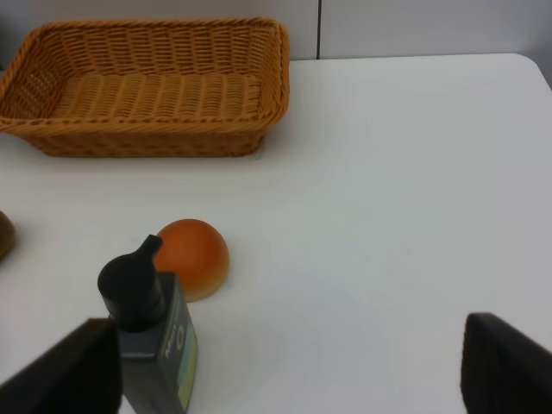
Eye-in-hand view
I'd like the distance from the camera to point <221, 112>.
60.8 centimetres.
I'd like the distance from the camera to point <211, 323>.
42.0 centimetres.
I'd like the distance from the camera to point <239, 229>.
48.4 centimetres.
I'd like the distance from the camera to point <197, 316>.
42.4 centimetres.
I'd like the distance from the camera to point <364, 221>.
49.0 centimetres.
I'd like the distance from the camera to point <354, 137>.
56.9 centimetres.
